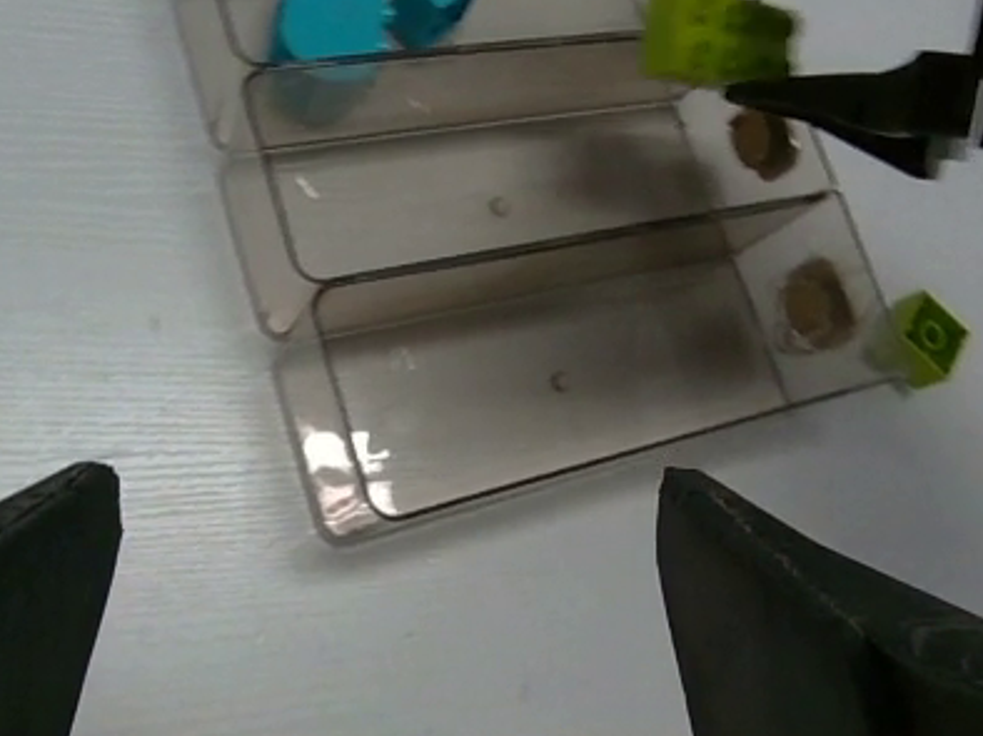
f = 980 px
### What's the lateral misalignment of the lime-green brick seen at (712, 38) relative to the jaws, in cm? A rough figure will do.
11 cm to the right.

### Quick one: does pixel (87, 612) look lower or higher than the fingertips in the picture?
Lower.

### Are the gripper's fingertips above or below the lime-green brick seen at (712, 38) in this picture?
Below.

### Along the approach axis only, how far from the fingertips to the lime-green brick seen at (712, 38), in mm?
223 mm.

